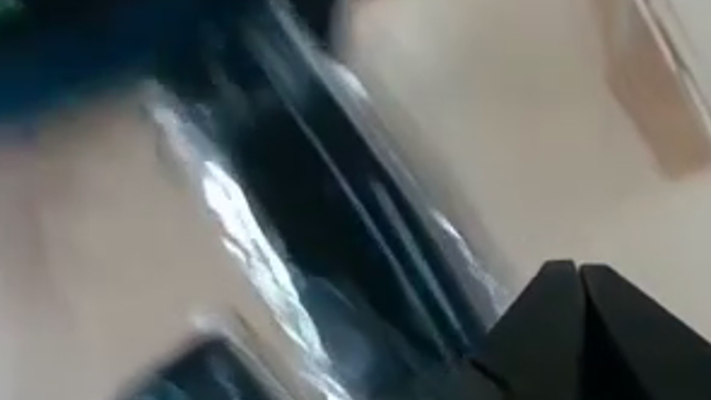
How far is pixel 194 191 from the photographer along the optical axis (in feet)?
0.50

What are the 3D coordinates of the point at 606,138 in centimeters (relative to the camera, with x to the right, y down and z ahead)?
(4.6, -1.1, 13.8)

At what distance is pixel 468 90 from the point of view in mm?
146

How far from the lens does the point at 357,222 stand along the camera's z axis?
144 millimetres

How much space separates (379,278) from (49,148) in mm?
70

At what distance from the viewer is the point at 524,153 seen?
5.52 inches

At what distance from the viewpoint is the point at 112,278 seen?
0.15m

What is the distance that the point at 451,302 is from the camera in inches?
5.35

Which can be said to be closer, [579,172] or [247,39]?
[579,172]

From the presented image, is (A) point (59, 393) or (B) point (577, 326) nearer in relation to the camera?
(B) point (577, 326)

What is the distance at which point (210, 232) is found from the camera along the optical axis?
0.15 meters

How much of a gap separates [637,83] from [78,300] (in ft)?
0.36

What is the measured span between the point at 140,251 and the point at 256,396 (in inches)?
1.38

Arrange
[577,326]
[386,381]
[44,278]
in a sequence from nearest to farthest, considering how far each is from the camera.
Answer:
[577,326]
[386,381]
[44,278]

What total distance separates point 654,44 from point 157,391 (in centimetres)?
10.9

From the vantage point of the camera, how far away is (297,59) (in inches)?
6.08

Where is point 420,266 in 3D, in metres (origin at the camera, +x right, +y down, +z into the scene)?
(0.012, 0.012, 0.139)

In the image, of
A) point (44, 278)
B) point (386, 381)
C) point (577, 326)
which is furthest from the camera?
point (44, 278)

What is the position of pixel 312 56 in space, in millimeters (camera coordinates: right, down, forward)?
(-8, -28, 154)

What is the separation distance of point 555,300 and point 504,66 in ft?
0.23

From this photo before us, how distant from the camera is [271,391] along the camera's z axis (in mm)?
139

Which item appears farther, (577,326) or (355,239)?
(355,239)
